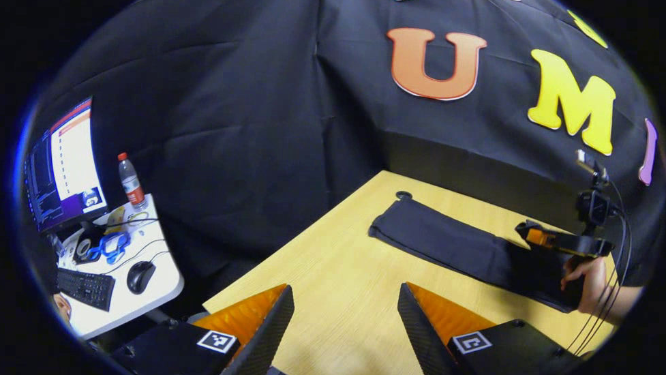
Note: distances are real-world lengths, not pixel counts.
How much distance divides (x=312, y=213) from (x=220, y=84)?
75.3 cm

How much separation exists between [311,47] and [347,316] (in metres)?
1.012

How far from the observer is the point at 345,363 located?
0.228 metres

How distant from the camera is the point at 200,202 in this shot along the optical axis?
29.79 inches

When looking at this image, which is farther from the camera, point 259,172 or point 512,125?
point 259,172

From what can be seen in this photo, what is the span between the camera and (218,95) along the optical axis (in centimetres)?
64.4

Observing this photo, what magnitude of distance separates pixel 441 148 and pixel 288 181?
629 millimetres

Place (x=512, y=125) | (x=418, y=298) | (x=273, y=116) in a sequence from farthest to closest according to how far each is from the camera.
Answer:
(x=273, y=116) → (x=512, y=125) → (x=418, y=298)

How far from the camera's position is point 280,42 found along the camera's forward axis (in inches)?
25.99

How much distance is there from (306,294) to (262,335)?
312 millimetres

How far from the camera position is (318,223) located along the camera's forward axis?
0.560m

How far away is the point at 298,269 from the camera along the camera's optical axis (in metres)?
0.417

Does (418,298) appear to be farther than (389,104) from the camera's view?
No

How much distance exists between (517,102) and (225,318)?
30.86 inches

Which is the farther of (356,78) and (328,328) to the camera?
(356,78)

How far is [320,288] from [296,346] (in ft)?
0.462

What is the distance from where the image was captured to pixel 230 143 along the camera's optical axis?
74.2 cm

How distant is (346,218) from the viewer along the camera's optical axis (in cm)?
58.3

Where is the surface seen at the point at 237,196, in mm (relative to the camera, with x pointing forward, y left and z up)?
(835, 392, -34)

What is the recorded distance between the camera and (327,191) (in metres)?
1.033

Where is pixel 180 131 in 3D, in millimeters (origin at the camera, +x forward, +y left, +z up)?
(613, 543, 234)

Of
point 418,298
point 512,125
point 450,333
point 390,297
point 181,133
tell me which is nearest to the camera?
point 450,333

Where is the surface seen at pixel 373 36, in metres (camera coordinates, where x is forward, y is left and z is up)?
(0.589, -0.127, 0.613)
